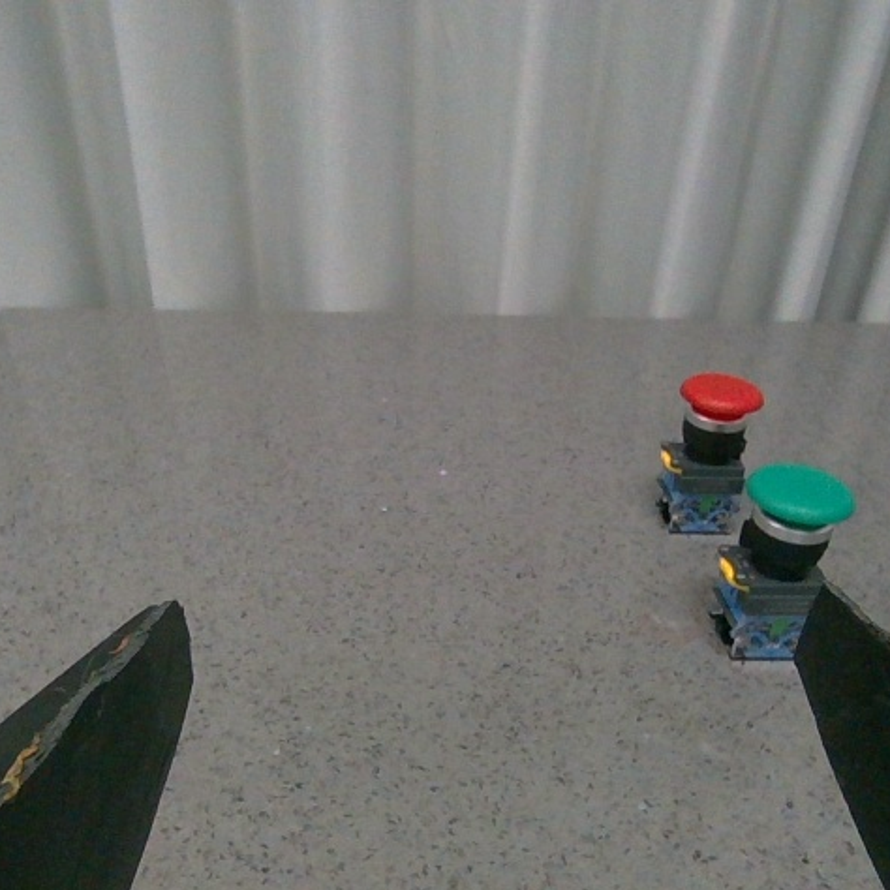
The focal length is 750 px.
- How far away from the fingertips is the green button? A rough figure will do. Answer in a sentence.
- The distance from the fingertips to the green button is 23 cm.
